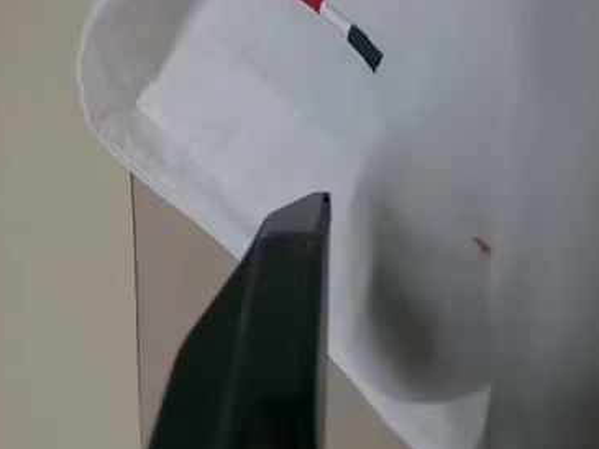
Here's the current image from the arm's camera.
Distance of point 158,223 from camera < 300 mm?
yes
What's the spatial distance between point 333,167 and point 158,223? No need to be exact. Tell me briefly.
Straight-line distance, point 333,167 to point 158,223: 85 mm.
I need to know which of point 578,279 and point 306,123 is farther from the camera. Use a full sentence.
Ranking point 578,279 and point 306,123 by depth, the farther comes out as point 306,123.
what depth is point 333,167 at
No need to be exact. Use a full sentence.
In camera coordinates, point 333,167 has a depth of 145 mm.
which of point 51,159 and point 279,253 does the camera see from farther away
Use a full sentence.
Checking point 51,159 against point 279,253, the farther from the camera turns out to be point 51,159.
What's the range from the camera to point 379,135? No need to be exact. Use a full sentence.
The camera sees point 379,135 at a depth of 136 mm.
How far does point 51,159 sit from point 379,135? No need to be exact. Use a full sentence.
The 3D distance between point 379,135 and point 51,159 comes to 189 mm.
